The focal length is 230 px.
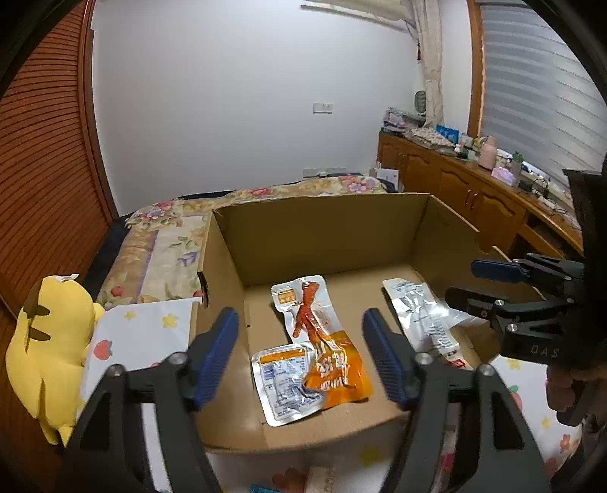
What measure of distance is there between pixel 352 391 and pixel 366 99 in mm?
2220

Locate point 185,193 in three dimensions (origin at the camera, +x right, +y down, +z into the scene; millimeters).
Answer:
(-1013, -511, 1821)

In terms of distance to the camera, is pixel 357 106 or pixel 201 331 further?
pixel 357 106

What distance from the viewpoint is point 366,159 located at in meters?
2.113

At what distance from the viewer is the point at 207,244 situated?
199mm

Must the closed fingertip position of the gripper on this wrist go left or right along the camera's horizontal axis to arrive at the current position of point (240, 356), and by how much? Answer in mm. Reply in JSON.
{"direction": "left", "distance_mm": 58}

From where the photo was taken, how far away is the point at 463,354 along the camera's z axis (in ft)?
0.724

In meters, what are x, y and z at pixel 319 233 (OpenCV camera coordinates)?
(0.023, -0.024, 0.297)

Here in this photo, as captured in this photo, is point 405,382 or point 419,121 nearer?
point 405,382

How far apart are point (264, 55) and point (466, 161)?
5.585 feet

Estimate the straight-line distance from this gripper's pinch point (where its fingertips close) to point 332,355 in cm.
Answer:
11.8

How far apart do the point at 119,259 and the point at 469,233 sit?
0.974m

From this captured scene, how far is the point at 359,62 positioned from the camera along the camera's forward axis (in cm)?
149.0

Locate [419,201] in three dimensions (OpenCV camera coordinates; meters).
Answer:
(0.173, -0.073, 0.305)

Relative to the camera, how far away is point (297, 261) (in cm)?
31.4

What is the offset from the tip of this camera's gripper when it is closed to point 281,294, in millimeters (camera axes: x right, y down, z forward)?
(-25, 19, 160)

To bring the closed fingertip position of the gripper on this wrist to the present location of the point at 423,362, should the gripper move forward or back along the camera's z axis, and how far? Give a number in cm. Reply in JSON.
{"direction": "back", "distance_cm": 6.3}

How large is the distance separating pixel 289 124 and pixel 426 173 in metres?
1.163

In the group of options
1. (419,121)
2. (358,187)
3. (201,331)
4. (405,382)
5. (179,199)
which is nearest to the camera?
(405,382)

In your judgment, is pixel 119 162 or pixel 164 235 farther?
pixel 119 162

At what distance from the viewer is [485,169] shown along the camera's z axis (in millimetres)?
1144

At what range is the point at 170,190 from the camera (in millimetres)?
1757

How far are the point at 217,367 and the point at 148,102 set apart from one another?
203.5cm

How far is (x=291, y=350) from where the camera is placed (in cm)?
22.6

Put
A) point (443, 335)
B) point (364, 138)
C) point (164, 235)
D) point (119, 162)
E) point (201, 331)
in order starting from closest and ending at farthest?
point (201, 331) → point (443, 335) → point (164, 235) → point (119, 162) → point (364, 138)

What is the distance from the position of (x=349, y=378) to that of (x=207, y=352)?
171 mm

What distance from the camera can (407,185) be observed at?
1783 mm
